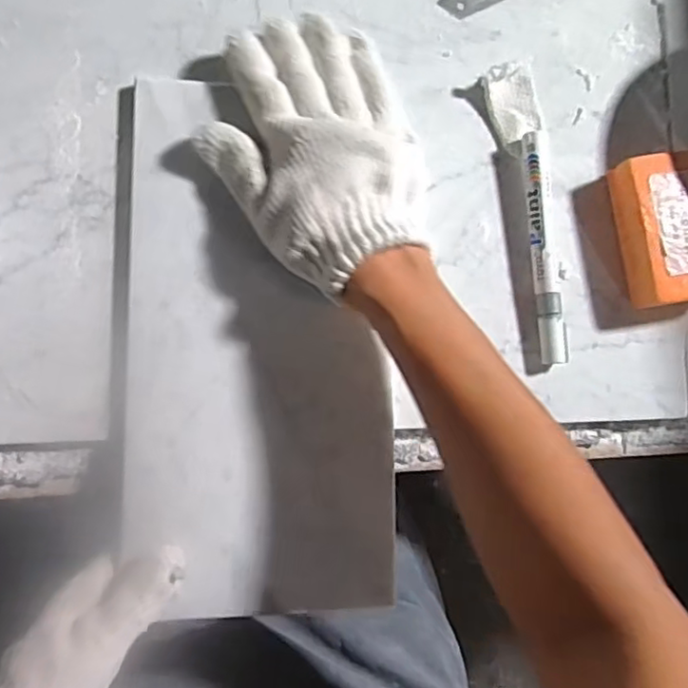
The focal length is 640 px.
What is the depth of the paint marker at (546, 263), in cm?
39.8
